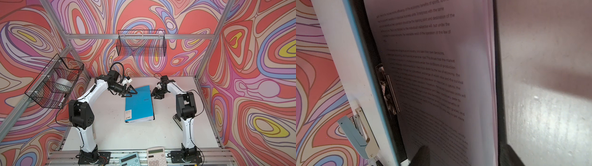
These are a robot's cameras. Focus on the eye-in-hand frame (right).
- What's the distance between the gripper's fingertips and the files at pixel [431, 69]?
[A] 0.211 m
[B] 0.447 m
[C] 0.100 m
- [C]
